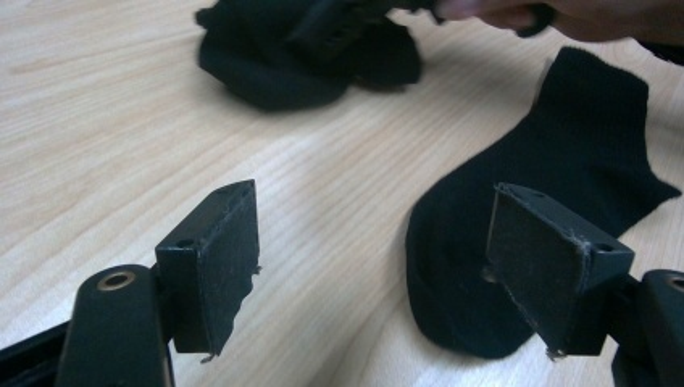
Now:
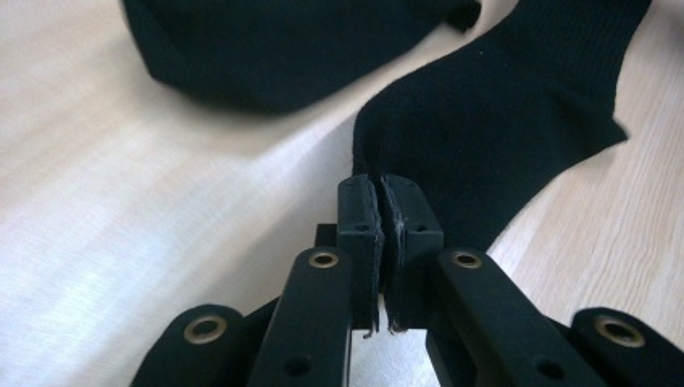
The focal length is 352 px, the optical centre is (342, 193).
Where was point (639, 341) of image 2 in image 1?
on the gripper
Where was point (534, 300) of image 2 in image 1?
hidden
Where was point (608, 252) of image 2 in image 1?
hidden
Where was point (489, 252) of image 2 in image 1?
hidden
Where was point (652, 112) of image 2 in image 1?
out of view
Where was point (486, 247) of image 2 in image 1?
hidden
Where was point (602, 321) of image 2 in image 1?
on the gripper
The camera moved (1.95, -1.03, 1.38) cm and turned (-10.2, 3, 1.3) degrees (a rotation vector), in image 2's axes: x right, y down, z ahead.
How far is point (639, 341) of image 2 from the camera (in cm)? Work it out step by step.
Match in image 1: it moves with the camera, so can't triangulate
Depth by eye: about 5.7 cm
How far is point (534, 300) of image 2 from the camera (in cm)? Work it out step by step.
Match in image 1: hidden, so can't triangulate
Depth by eye: about 14.4 cm
